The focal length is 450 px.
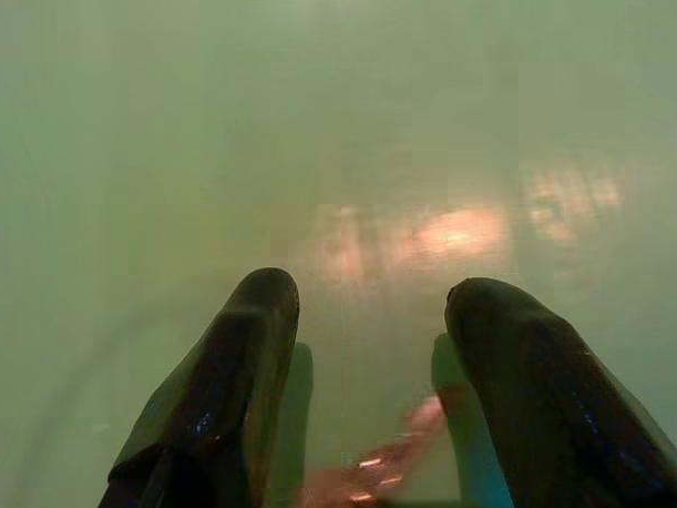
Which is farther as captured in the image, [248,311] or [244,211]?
[244,211]

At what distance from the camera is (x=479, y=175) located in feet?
0.447

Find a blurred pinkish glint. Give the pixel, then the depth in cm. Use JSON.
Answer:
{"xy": [375, 468], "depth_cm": 10.9}

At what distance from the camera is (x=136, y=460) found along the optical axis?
6.1cm

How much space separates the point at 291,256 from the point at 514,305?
0.071 metres

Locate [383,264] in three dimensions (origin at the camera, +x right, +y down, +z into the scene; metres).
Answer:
(0.013, 0.003, 0.130)

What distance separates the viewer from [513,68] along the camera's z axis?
0.149 m

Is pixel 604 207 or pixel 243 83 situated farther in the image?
pixel 243 83

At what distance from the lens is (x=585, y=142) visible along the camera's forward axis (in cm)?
13.5

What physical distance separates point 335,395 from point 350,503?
0.025m

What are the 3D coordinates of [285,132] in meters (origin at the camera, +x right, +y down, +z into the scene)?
(-0.018, -0.041, 0.153)

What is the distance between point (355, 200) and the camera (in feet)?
0.458

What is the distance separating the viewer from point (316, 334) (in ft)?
0.411

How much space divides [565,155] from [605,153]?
1.1 cm

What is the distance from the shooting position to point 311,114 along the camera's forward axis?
154mm

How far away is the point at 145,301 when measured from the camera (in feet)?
0.449

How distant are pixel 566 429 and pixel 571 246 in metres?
0.077

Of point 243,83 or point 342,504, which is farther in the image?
point 243,83
